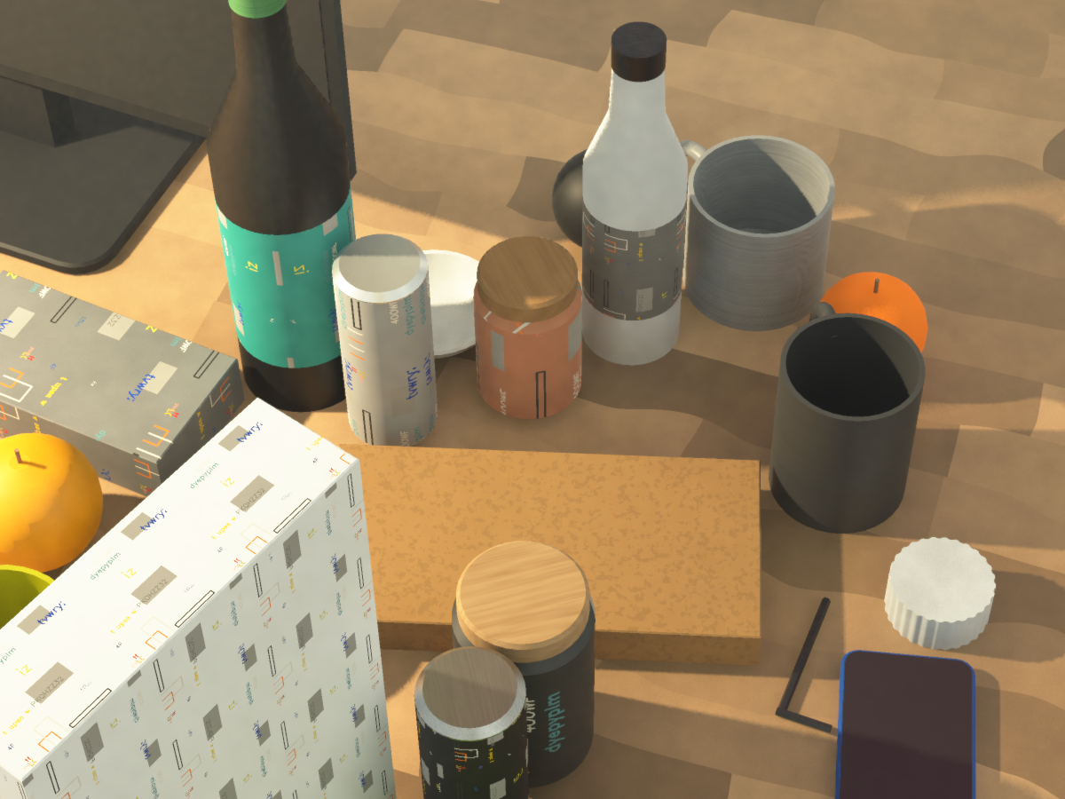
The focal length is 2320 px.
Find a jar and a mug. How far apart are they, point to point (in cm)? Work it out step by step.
Jar: pixel (528, 328), depth ≈ 131.4 cm
Mug: pixel (756, 202), depth ≈ 145.7 cm
Gap across the image ≈ 16.6 cm
Depth gap = 145.7 - 131.4 = 14.3 cm
Distance = sqrt(gap across the image^2 + depth gap^2) = sqrt(16.6^2 + 14.3^2) = 21.9 cm
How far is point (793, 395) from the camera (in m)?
1.258
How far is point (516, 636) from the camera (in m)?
1.120
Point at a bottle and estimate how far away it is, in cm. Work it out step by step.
Location: (634, 209)
Edge pixels: (582, 191), (686, 194)
Size in the image = sqrt((686 - 582)^2 + (194 - 191)^2) = 104 px
Real size ≈ 5.9 cm
Depth = focal length * real size / size in the image = 2320 * 5.9 / 104 = 131.6 cm
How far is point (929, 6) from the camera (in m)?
1.621
